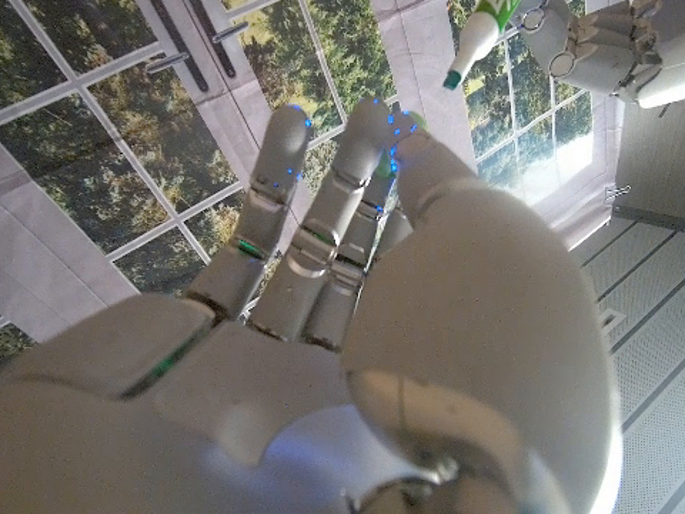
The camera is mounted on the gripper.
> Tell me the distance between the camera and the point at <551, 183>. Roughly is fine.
84 centimeters.
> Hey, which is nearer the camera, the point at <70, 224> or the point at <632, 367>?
The point at <70, 224>.
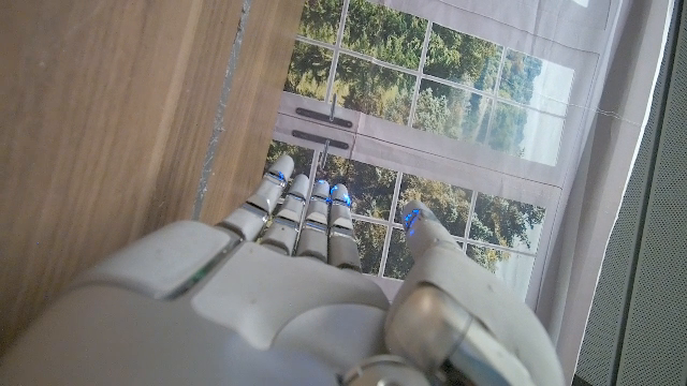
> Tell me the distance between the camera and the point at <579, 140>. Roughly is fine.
60 centimeters.
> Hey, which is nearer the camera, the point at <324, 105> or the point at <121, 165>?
The point at <121, 165>.
